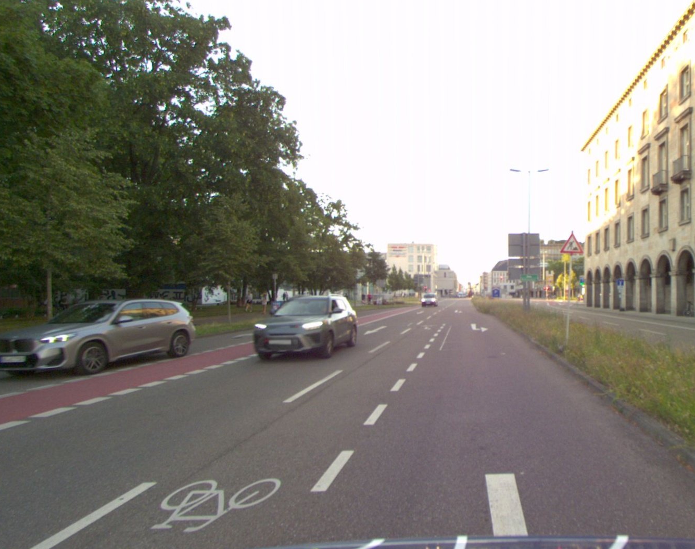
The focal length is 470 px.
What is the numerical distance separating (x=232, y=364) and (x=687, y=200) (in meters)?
30.7

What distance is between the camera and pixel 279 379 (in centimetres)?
1028

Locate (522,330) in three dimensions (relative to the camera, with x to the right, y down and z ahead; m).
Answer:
(6.54, 2.10, 16.61)

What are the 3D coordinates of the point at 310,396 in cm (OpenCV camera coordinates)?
(-54, 207, 828)

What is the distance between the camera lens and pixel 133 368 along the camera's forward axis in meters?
13.3

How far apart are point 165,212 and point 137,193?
2.70 meters

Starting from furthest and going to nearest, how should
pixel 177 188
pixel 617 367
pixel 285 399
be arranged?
1. pixel 177 188
2. pixel 285 399
3. pixel 617 367

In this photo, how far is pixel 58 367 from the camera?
11122 mm

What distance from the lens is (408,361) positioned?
1169cm

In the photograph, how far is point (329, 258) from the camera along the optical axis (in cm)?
4591

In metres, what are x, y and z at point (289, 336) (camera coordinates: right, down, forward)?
(-1.22, 1.49, 11.82)

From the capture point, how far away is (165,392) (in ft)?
31.5

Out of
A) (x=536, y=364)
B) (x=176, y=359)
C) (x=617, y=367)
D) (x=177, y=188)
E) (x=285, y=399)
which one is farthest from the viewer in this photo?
(x=177, y=188)

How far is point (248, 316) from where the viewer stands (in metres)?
36.6

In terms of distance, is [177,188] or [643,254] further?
[643,254]

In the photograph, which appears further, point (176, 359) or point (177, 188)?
point (177, 188)

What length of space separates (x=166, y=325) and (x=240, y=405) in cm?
644

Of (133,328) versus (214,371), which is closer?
(214,371)

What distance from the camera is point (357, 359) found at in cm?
1266

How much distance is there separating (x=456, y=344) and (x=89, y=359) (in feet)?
30.9

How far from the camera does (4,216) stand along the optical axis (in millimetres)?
15105

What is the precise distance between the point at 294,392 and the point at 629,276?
4040 centimetres

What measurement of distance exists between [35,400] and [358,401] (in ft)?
19.0
